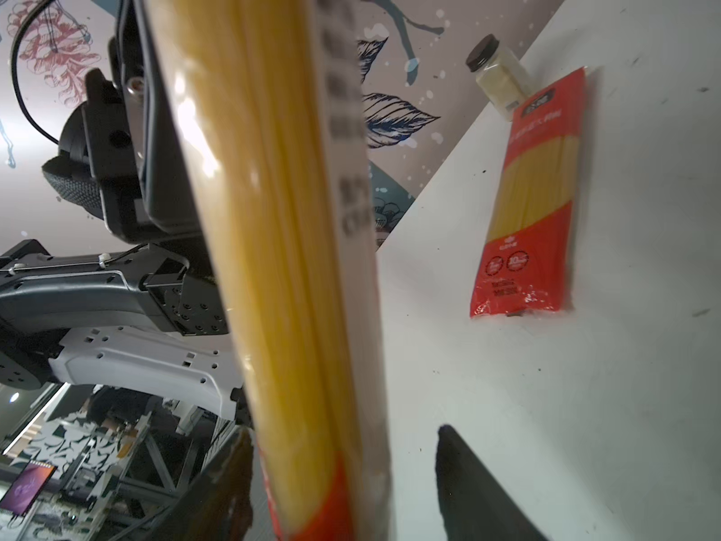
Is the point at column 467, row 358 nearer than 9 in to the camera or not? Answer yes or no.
no

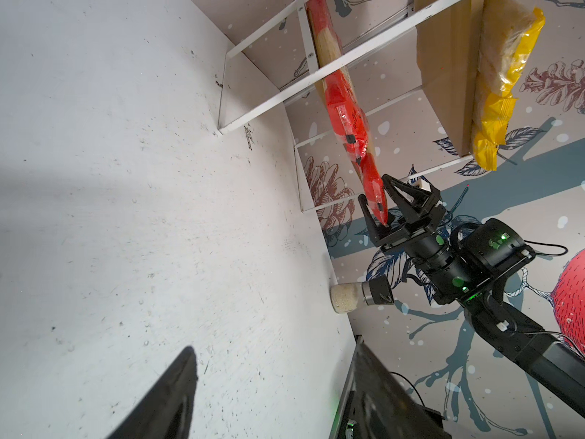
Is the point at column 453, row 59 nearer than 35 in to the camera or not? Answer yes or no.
yes

